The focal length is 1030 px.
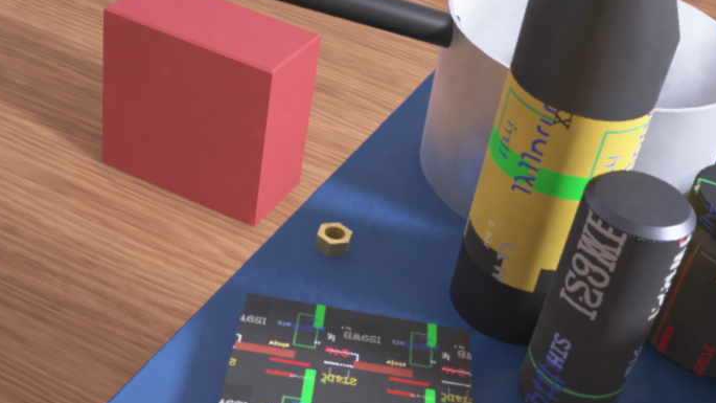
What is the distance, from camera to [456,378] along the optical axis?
1.742ft

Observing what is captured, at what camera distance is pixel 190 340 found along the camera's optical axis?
0.543 meters

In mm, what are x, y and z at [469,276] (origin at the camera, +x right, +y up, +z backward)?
(63, -42, -577)

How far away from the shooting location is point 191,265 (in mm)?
1630

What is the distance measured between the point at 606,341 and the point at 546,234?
6.9 cm

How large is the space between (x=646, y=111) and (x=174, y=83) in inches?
48.74

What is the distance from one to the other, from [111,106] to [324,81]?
22.19 inches

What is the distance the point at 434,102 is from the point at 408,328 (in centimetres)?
18.7

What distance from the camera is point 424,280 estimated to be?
2.016 ft

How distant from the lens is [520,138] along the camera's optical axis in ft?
1.694

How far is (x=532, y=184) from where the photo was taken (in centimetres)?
52.1

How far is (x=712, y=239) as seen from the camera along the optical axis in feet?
1.782

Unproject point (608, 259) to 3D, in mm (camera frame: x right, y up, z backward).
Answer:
(114, -26, -466)

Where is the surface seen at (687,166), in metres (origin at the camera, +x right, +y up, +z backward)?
(0.201, 0.021, -0.627)

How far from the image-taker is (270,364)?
0.518 metres

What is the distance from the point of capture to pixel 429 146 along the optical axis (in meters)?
0.696
